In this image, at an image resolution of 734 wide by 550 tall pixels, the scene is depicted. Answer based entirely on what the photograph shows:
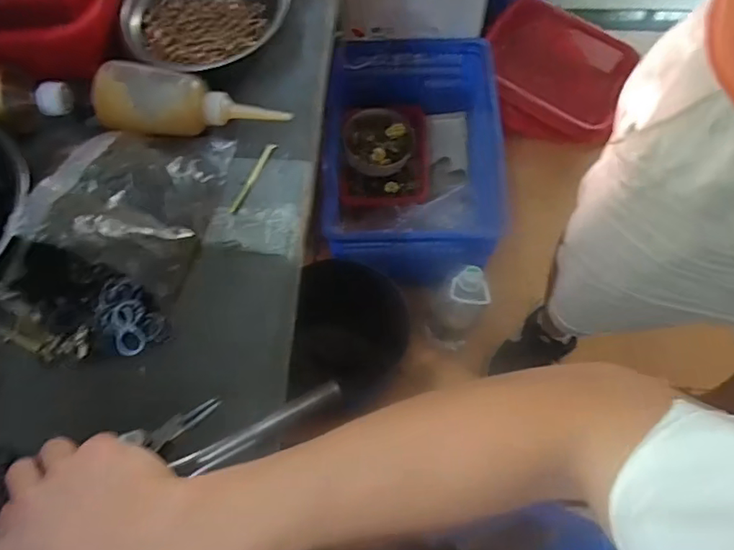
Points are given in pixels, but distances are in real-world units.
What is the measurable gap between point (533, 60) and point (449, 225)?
0.512m

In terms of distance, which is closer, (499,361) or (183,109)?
(183,109)

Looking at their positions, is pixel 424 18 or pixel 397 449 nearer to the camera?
pixel 397 449

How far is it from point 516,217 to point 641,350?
547 mm

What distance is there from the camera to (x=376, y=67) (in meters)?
1.260

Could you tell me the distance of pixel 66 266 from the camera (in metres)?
0.453

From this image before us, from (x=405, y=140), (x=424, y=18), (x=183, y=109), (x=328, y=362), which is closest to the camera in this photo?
(x=183, y=109)

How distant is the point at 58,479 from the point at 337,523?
0.172 meters

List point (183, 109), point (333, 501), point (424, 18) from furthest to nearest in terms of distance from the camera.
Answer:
point (424, 18), point (183, 109), point (333, 501)

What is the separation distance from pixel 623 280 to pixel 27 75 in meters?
0.645

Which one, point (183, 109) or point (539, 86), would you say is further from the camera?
point (539, 86)

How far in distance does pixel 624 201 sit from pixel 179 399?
0.436m

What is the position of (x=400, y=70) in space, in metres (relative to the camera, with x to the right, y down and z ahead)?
(0.075, -0.473, 1.269)

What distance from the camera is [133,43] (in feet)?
1.769

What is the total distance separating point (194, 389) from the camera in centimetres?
44.4

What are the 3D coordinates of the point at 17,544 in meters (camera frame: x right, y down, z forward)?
(-0.201, 0.155, 0.305)

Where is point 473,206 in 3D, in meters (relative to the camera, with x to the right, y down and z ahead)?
(0.225, -0.145, 1.174)

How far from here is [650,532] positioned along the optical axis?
0.230 meters

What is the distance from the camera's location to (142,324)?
0.454m

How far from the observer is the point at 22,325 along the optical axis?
1.505ft

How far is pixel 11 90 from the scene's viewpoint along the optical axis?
1.675 ft

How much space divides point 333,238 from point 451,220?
259 mm

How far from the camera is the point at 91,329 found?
1.483ft
